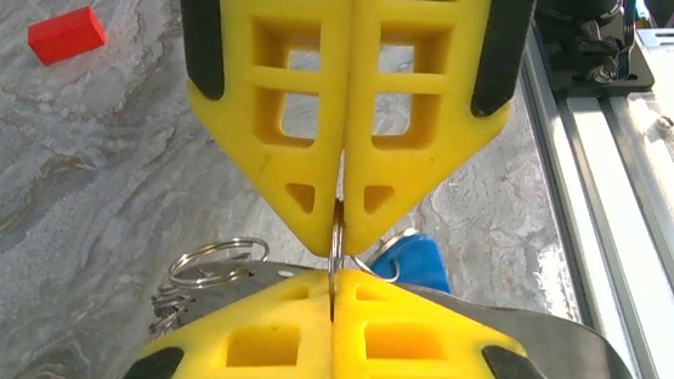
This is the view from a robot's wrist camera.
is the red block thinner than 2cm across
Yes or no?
no

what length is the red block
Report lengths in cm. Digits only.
6.3

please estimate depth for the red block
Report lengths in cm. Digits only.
44.3

